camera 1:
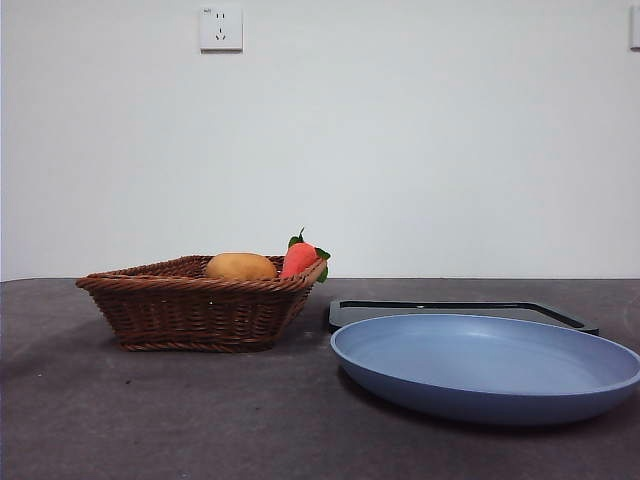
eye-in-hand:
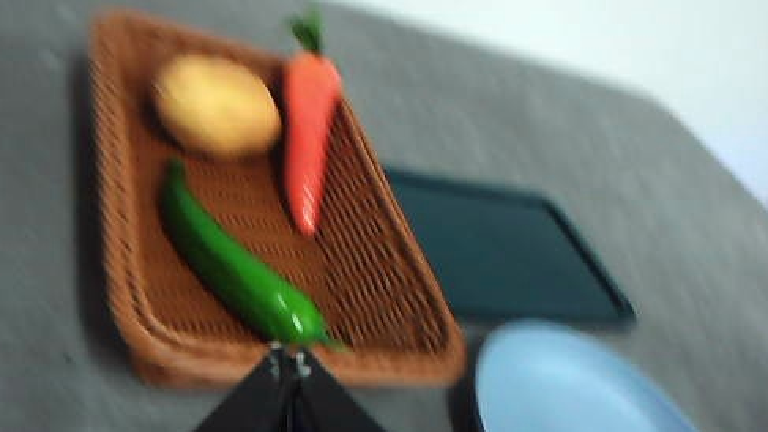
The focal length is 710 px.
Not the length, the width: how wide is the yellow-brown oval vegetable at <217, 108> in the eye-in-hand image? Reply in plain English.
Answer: The yellow-brown oval vegetable at <217, 108> in the eye-in-hand image: about 63 mm.
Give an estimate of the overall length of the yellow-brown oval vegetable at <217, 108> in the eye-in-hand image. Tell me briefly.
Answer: 90 mm, roughly.
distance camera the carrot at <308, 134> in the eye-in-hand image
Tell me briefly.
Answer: 487 mm.
